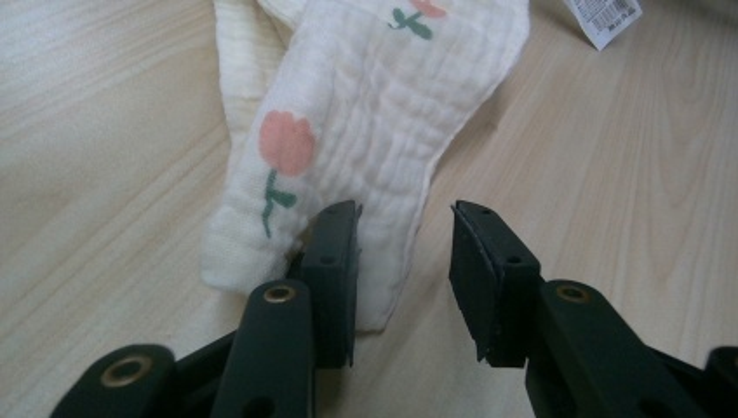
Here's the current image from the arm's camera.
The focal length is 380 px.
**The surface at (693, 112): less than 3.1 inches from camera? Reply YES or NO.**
NO

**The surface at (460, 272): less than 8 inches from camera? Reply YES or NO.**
YES

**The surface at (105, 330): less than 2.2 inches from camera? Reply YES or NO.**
NO

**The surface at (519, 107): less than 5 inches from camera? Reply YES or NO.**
NO

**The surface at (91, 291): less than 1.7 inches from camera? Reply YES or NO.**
NO

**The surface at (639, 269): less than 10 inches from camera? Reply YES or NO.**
YES

